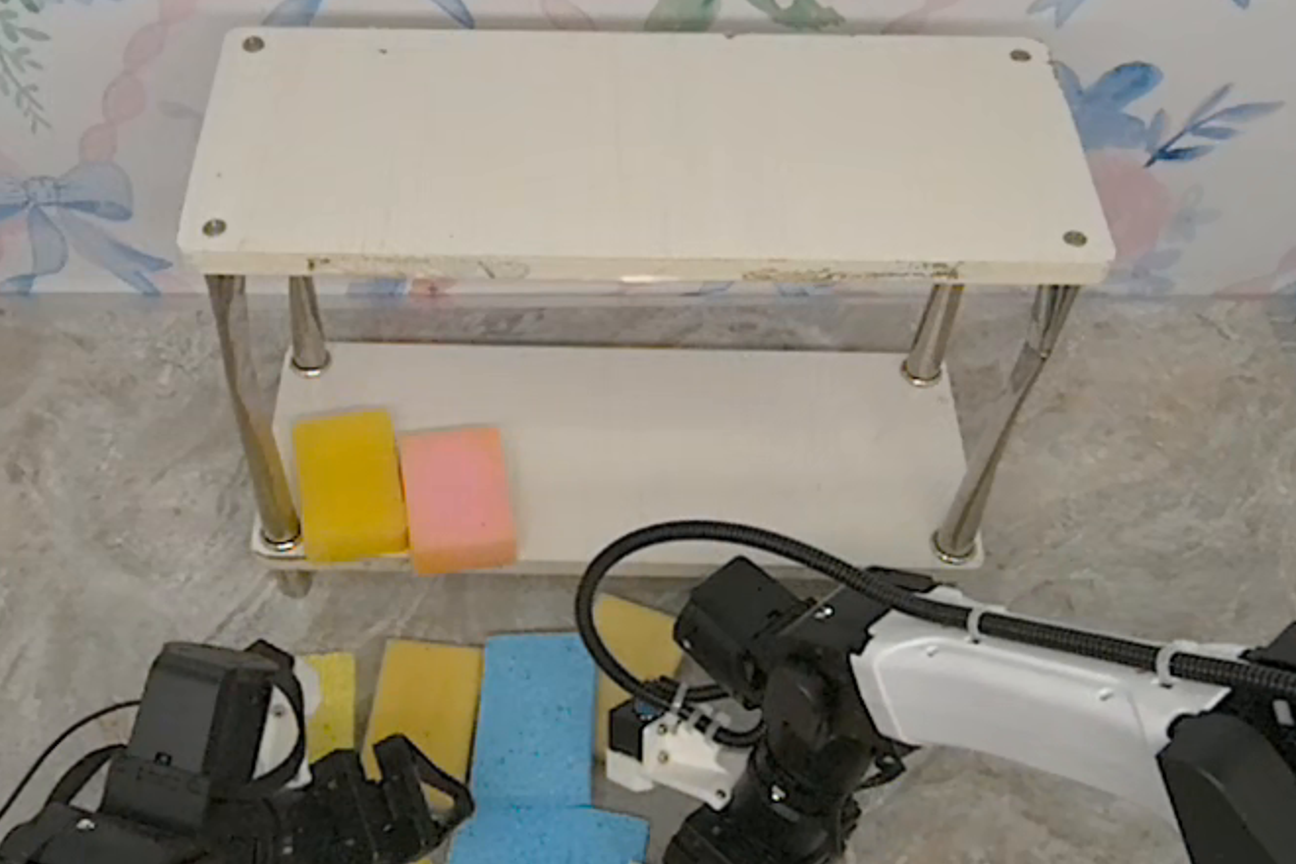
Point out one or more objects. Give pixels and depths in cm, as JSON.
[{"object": "yellow sponge", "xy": [352, 503], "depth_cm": 98.7}, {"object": "white two-tier shelf", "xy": [790, 262], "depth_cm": 77.4}]
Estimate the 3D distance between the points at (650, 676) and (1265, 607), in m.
0.493
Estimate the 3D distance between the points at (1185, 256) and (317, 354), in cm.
72.9
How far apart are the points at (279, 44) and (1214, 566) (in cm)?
75.3
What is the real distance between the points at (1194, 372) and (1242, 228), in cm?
13.1
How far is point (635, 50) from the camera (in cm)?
88.7
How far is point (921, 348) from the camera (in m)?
1.076
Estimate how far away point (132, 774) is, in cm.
67.7
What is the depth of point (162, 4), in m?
1.052
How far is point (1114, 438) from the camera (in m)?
1.150
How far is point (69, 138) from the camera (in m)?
1.144
